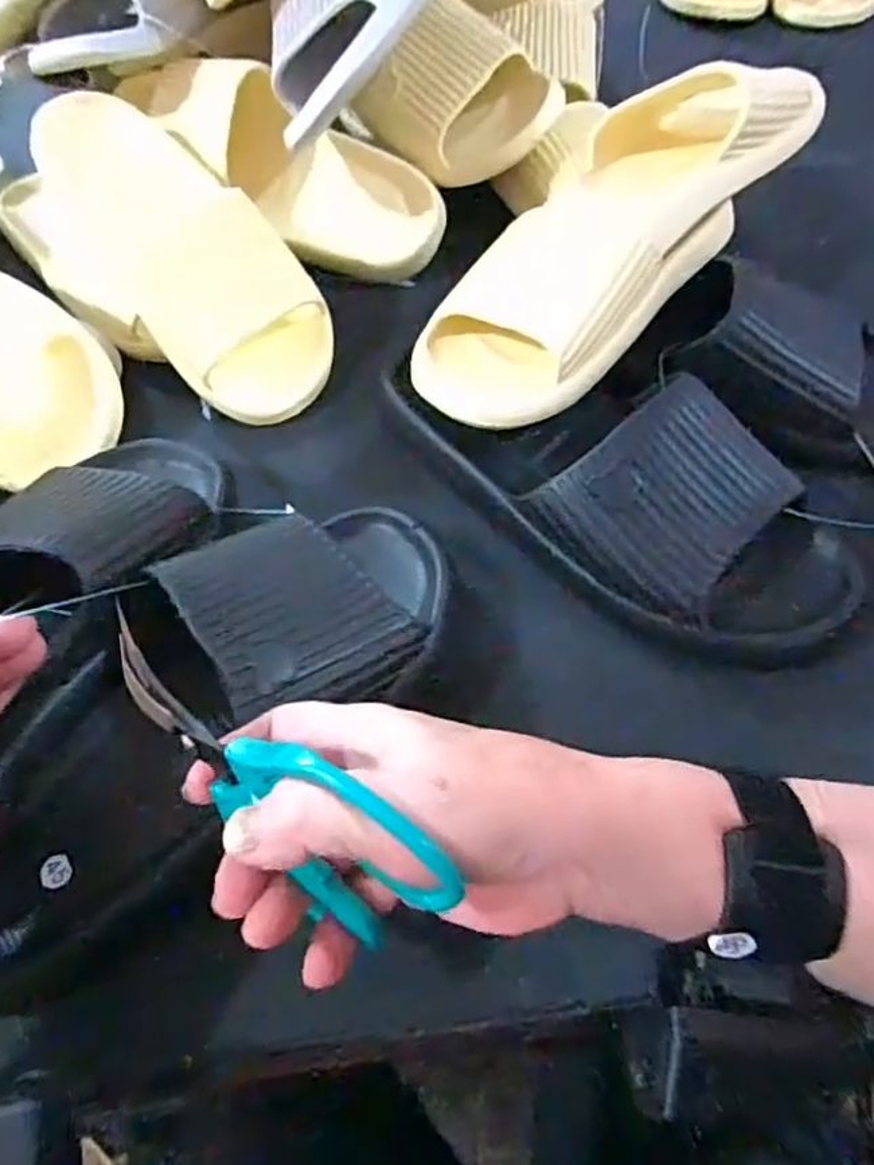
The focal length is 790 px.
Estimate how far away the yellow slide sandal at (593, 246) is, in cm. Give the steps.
Opposite edges: (771, 67), (456, 422)
Physical span ≈ 27.2 cm
Span in the image = √((771 − 456)² + (422 − 67)²) = 475 px
Depth = focal length × physical span ÷ span in the image = 790 × 27.2 ÷ 475 = 45.2 cm
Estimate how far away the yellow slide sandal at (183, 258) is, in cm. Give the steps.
Opposite edges: (60, 95), (304, 410)
Physical span ≈ 25.3 cm
Span in the image = √((304 − 60)² + (410 − 95)²) = 398 px
Depth = focal length × physical span ÷ span in the image = 790 × 25.3 ÷ 398 = 50.2 cm
